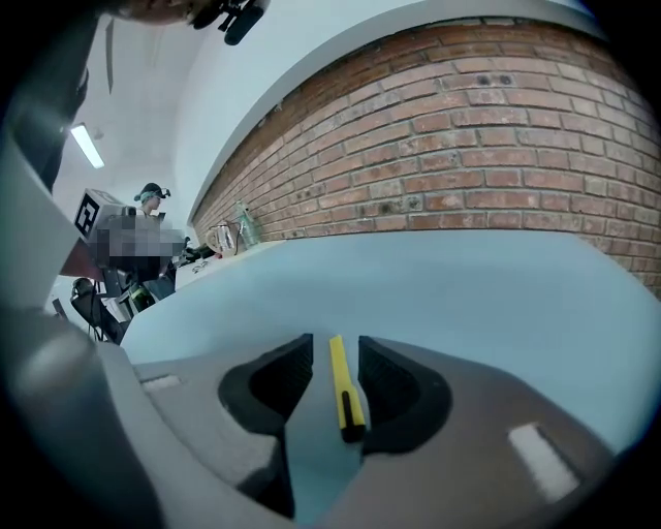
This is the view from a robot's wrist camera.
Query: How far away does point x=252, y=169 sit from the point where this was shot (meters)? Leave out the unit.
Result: 0.811
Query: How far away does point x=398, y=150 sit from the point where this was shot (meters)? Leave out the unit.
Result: 0.393
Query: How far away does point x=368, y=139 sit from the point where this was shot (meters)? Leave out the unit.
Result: 0.426
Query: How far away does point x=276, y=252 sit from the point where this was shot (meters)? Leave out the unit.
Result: 0.626
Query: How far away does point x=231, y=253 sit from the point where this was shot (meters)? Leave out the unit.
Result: 0.779
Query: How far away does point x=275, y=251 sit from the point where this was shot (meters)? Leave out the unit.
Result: 0.655
